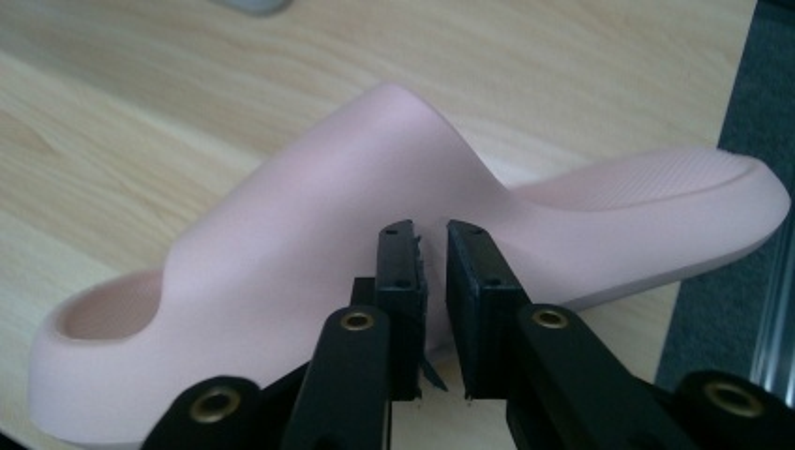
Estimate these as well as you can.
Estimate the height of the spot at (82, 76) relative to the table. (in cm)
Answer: 0.0 cm
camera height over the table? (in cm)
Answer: 20.5 cm
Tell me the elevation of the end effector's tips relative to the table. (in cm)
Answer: 9.6 cm
